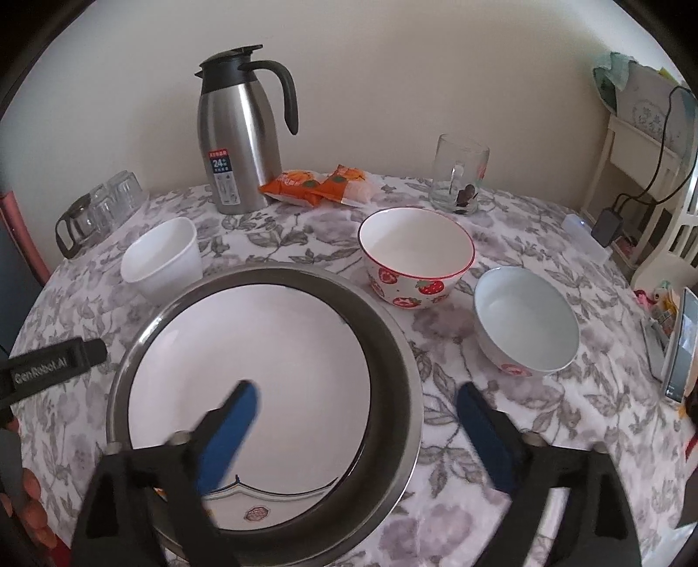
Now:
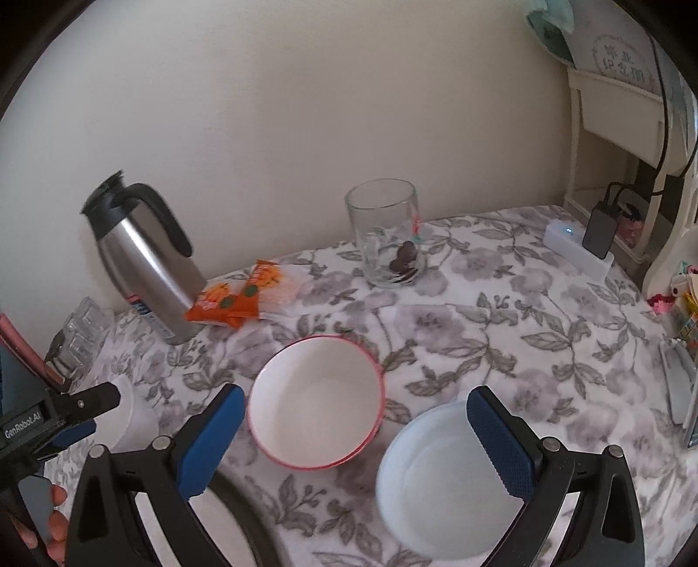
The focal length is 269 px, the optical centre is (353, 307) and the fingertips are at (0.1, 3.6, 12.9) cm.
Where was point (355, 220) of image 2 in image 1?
[439, 152]
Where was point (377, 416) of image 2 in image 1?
[469, 262]
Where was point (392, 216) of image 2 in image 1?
[467, 160]
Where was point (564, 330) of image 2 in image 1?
[573, 278]
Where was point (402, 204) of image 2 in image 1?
[477, 154]
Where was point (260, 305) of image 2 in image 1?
[346, 190]
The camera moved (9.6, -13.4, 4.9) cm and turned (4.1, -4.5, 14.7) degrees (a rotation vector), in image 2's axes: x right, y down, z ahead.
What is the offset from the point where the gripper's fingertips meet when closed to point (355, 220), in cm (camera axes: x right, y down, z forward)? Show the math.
In image 1: (439, 152)
Lens distortion: too large to triangulate
Depth ≈ 28.1 cm
Right of the camera ≈ 0.2 cm
Down from the camera ≈ -9.5 cm
Offset = (right, down, depth) − fingertips = (0.2, -9.5, 28.1) − (0.1, 3.6, 12.9) = (0.1, -13.1, 15.2) cm
Between the fingers? no
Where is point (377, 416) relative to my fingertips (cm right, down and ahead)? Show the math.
In image 1: (469, 262)
Lens distortion: too large to triangulate
Depth ≈ 17.6 cm
Right of the camera ≈ 1.6 cm
Down from the camera ≈ 7.6 cm
Offset = (right, down, depth) − fingertips = (1.6, 7.6, 17.6) − (0.1, 3.6, 12.9) = (1.5, 4.0, 4.7) cm
Between the fingers? no
